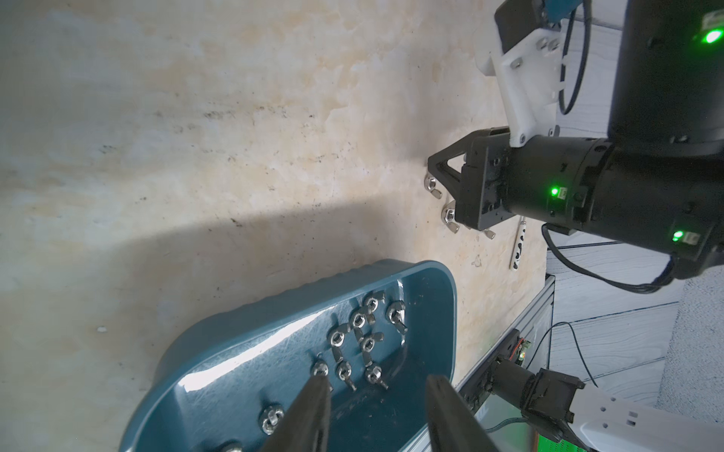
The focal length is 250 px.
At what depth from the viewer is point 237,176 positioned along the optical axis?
0.172 meters

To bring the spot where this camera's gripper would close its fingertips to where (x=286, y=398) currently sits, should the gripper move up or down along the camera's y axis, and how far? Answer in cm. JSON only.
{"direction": "down", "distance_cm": 8.2}

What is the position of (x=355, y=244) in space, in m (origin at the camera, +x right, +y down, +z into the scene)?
(-0.012, 0.009, 0.241)

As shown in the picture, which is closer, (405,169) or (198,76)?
(198,76)

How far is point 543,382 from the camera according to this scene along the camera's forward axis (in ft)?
1.334

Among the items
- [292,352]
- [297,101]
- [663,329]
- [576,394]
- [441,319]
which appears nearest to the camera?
[297,101]

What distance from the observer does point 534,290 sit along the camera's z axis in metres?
0.571

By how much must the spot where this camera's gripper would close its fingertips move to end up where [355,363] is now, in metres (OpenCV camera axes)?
(-0.013, 0.072, 0.164)

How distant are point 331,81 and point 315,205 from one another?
9.3 cm

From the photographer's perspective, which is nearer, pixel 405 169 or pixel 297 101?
pixel 297 101

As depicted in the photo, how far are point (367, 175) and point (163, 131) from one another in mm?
149

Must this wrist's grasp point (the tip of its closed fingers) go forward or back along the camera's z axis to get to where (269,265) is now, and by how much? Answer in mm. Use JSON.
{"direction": "forward", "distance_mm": 99}

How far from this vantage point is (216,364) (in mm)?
180

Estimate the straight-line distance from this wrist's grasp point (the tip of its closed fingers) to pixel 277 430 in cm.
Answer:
3.9

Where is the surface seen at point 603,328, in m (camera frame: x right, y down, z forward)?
(0.565, 0.208, 0.606)

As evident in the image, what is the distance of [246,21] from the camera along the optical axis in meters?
0.161

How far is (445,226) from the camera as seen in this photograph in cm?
32.5

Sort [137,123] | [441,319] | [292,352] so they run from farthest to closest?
[441,319] > [292,352] > [137,123]

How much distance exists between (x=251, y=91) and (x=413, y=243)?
20.5 cm

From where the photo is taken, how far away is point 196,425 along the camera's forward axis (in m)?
0.178

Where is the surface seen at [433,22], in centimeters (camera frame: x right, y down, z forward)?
(6.7, -20.3, 25.8)

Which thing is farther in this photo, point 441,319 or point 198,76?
point 441,319

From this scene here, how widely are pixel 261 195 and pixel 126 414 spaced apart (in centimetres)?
15.1

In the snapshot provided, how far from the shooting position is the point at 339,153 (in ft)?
0.707

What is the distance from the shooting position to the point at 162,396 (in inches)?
4.35

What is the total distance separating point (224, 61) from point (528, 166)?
20.6 cm

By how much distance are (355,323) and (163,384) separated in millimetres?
158
